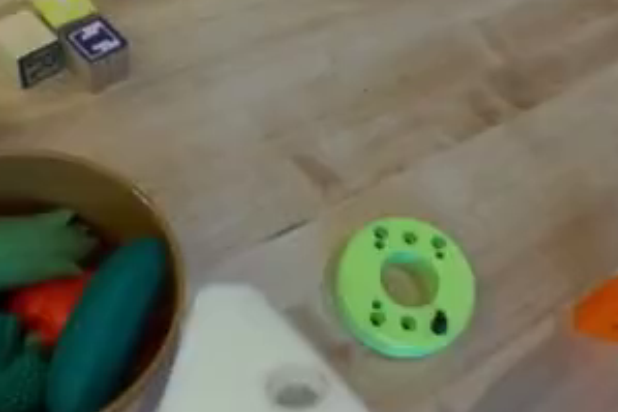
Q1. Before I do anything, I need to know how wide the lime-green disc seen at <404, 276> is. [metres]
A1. 0.088 m.

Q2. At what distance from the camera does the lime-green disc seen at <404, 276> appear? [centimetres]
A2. 47.6 cm.

